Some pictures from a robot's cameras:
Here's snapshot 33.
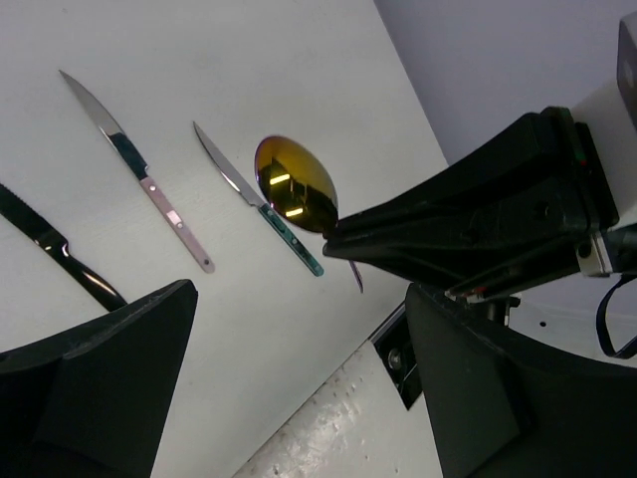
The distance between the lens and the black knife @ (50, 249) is 32.9 cm.
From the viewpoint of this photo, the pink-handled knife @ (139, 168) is 38.3 cm away.
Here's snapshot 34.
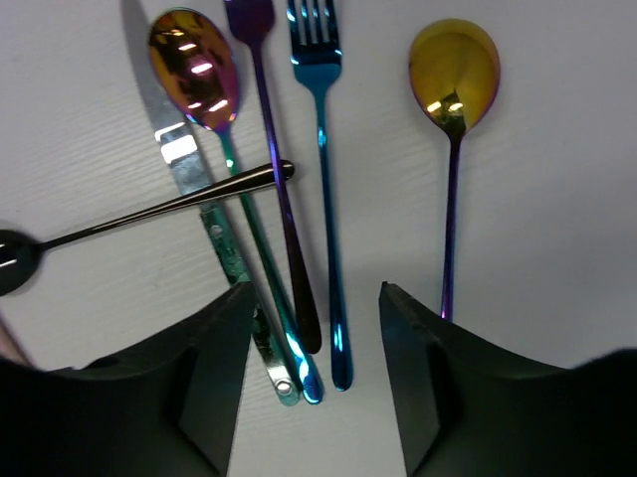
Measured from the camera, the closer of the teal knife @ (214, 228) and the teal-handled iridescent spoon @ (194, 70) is the teal-handled iridescent spoon.
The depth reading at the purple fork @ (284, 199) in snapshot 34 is 19.5 cm.
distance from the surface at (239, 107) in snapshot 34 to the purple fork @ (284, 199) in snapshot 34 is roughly 5.1 cm
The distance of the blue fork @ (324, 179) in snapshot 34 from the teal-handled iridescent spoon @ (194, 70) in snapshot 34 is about 7.7 cm.
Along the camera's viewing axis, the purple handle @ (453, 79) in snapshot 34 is 16.6 cm out.
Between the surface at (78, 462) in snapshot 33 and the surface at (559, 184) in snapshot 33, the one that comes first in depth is the surface at (78, 462) in snapshot 33.
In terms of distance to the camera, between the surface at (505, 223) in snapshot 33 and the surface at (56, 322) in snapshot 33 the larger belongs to the surface at (56, 322) in snapshot 33.
